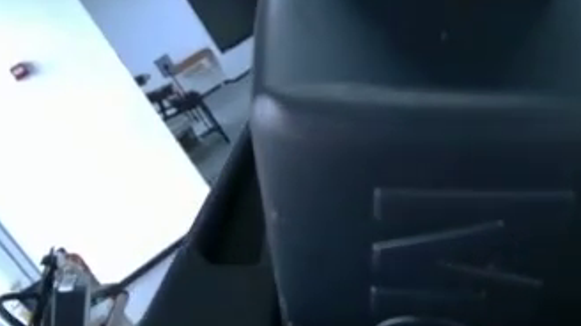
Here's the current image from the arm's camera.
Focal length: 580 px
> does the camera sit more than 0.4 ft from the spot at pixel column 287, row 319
no
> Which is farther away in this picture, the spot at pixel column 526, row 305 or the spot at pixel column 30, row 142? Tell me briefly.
The spot at pixel column 30, row 142, I'd say.
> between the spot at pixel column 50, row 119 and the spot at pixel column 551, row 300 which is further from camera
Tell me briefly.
I'd go with the spot at pixel column 50, row 119.
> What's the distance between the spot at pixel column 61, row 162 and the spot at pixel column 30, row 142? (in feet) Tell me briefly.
About 0.5 ft, straight-line.
